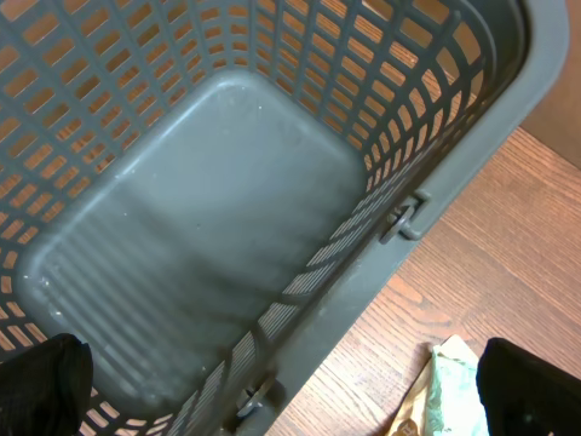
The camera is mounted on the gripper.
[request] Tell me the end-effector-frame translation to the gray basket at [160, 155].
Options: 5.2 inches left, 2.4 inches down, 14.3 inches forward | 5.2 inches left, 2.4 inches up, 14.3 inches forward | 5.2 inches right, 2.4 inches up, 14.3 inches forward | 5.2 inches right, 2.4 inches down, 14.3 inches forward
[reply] 5.2 inches left, 2.4 inches down, 14.3 inches forward
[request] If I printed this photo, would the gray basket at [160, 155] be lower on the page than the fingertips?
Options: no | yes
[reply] no
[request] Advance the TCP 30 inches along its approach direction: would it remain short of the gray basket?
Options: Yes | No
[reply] No
